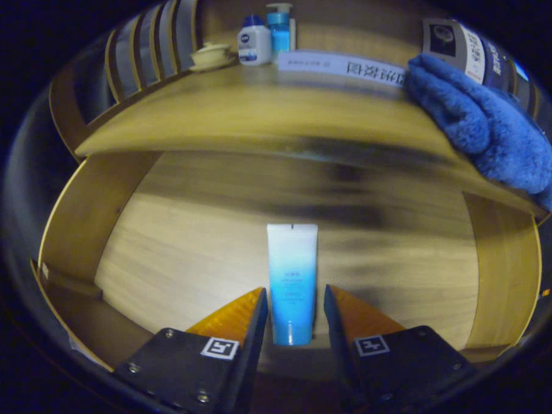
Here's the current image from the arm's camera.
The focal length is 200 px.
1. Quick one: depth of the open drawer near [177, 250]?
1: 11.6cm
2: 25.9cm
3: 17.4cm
3: 17.4cm
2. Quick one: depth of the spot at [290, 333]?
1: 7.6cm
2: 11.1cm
2: 11.1cm
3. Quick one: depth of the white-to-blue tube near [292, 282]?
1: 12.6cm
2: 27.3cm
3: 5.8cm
1: 12.6cm
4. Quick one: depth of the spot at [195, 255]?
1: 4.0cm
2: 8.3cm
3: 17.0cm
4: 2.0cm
3: 17.0cm
